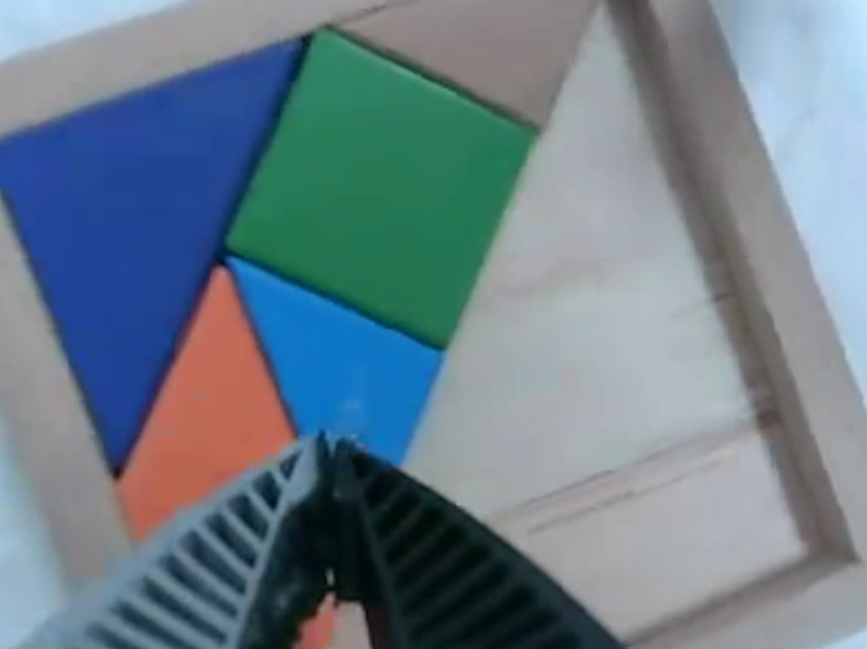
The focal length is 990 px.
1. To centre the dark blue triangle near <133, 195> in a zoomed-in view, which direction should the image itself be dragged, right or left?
right
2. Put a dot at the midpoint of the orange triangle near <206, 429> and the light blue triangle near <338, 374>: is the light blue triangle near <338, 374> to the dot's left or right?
right
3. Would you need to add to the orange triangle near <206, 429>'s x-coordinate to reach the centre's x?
yes
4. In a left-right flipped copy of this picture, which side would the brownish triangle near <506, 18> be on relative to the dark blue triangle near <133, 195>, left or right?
left
